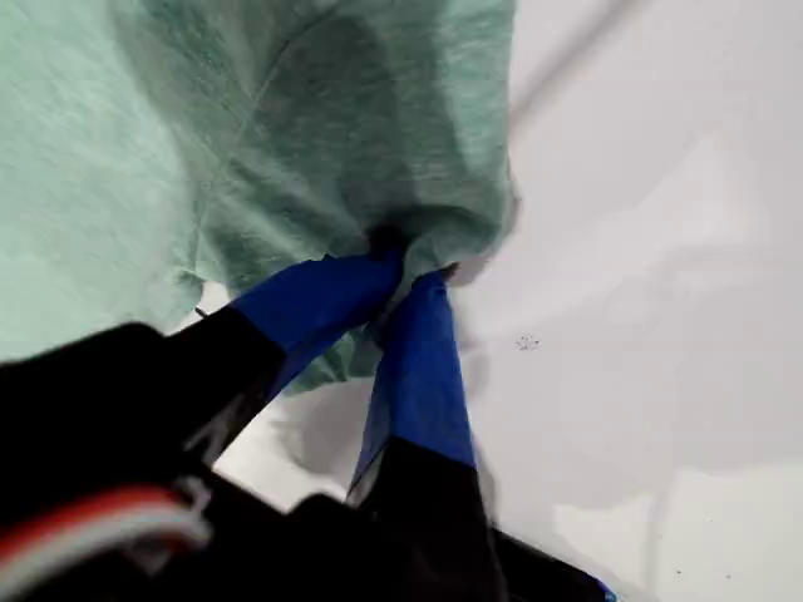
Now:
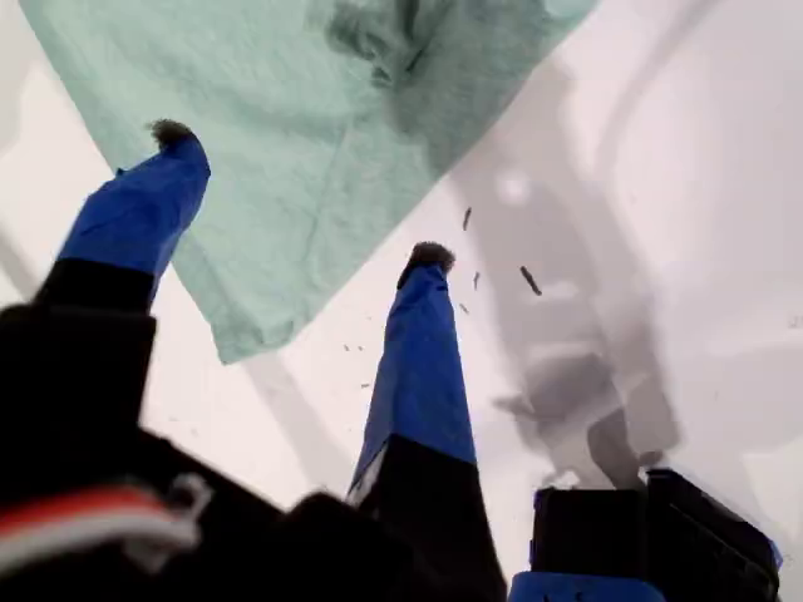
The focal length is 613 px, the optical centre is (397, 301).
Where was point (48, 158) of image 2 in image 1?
out of view
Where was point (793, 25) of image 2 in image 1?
out of view
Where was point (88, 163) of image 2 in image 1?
out of view
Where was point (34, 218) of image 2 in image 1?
out of view
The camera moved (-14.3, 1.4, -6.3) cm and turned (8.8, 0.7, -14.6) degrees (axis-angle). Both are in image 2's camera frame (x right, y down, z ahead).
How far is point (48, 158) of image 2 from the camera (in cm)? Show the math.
Same point in image 1: out of view, so can't triangulate
Estimated depth ≈ 37.3 cm
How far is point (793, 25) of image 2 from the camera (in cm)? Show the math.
Same point in image 1: out of view, so can't triangulate
Estimated depth ≈ 18.2 cm
